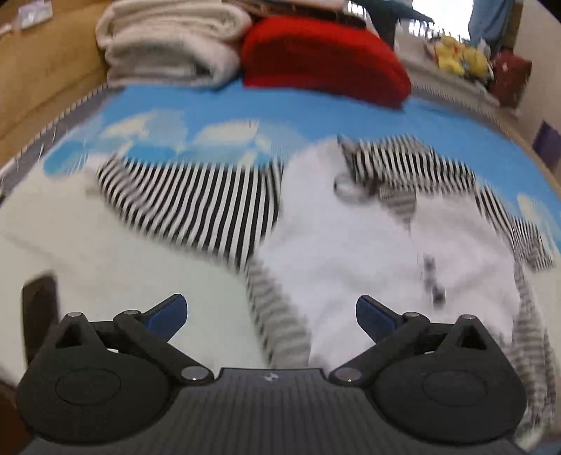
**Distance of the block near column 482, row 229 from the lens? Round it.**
Block not visible

**camera to the surface at column 257, row 127 distance pls
Round it.**
60 cm

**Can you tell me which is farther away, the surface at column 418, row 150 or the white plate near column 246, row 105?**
No white plate in this image

**the surface at column 319, row 312 further from lens than the blue cloud-print sheet near column 196, row 116**
No

